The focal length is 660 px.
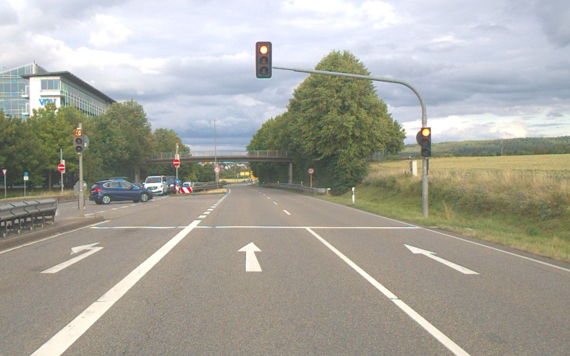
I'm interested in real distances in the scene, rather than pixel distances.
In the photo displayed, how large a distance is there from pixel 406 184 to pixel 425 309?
118ft

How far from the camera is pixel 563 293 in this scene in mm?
9149

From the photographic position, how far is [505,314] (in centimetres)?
772

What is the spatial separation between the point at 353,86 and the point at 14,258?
54.4m

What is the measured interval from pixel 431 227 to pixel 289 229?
458 cm

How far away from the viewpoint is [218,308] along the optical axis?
7663 mm

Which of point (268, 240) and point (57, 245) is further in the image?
point (268, 240)

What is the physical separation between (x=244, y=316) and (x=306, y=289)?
75.3 inches

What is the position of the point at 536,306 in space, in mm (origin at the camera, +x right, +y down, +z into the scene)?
(3038, 1481, 8189)

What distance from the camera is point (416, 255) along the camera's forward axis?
13.2m

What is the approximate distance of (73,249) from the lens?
13967 millimetres

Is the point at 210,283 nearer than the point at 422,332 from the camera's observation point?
No

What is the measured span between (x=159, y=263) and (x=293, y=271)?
2580 millimetres

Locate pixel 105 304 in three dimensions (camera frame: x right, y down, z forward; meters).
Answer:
(-2.16, 1.45, 7.93)

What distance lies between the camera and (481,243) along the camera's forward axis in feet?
52.3

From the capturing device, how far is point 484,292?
30.2 feet

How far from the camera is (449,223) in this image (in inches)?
899

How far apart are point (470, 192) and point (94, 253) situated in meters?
20.6

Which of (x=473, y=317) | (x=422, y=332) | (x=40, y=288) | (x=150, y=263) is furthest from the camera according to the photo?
(x=150, y=263)

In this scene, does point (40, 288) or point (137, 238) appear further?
point (137, 238)

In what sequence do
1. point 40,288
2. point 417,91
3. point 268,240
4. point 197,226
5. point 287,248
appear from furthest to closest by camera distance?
point 417,91 → point 197,226 → point 268,240 → point 287,248 → point 40,288

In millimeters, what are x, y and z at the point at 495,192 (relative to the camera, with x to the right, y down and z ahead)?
(8784, 571, 28173)

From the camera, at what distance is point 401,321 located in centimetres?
721
